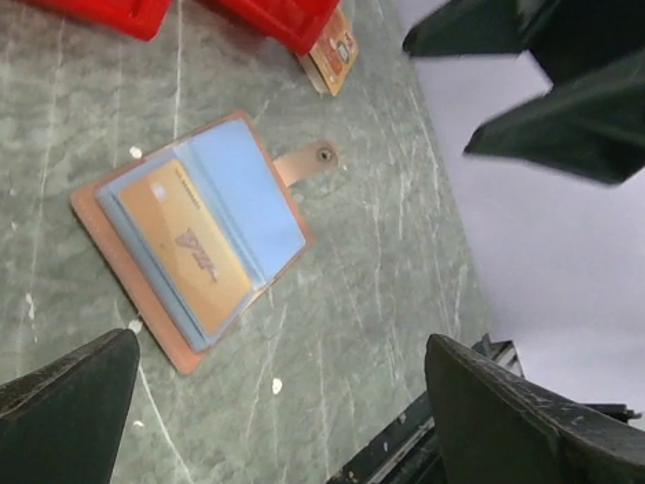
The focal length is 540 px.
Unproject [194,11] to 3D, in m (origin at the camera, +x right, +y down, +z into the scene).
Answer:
(-0.086, -0.153, 0.364)

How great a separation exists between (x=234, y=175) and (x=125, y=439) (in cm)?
16.6

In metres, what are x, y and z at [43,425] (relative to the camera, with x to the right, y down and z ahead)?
(-0.049, 0.032, 0.089)

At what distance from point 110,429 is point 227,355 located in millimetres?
178

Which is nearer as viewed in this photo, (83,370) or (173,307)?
(83,370)

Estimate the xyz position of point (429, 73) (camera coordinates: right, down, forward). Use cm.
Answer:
(13.5, -21.2, 71.0)

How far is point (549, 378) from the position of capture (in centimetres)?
70.6

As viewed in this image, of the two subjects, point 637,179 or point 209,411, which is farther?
point 637,179

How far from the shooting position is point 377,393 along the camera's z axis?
42.1 centimetres

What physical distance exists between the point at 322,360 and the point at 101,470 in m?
0.262

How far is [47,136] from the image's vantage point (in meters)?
0.246

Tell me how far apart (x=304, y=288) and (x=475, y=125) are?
420 mm

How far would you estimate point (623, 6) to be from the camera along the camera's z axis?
23.6cm

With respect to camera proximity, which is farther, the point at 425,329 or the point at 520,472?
the point at 425,329

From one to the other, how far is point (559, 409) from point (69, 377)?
9.2cm

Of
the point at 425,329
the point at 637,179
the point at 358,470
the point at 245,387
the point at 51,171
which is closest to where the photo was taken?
the point at 51,171

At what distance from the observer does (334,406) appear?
0.370 m

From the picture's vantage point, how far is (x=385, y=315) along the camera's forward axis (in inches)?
18.31

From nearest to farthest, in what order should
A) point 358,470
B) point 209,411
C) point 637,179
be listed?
point 209,411 → point 358,470 → point 637,179

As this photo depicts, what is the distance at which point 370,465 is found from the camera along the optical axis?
393 mm

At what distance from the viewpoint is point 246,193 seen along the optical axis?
13.24 inches

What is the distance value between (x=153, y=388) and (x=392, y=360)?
0.807ft

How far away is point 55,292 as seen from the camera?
8.95 inches
